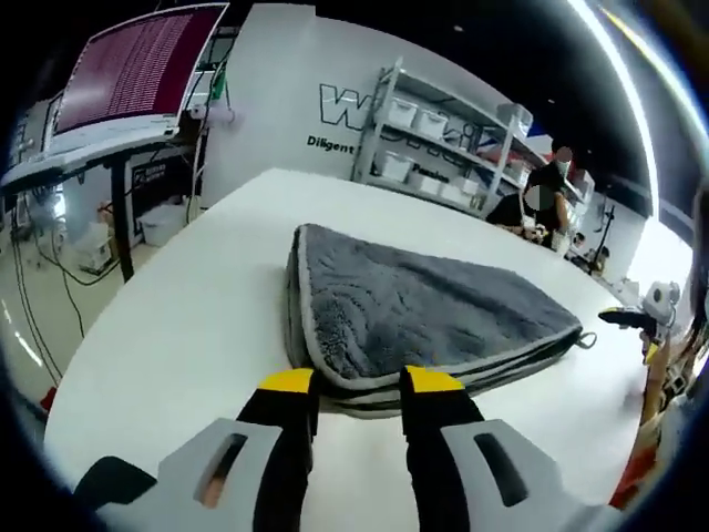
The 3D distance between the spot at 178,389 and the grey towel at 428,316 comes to 18 centimeters.
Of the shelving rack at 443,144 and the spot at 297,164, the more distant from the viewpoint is the spot at 297,164.
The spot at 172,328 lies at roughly 12 centimeters from the camera.
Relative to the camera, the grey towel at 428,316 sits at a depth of 18 centimeters.
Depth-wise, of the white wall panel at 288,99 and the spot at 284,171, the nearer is the spot at 284,171.
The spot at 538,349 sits 17 centimeters from the camera.
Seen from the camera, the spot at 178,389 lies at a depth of 9 centimeters.
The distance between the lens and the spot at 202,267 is 20 centimeters.
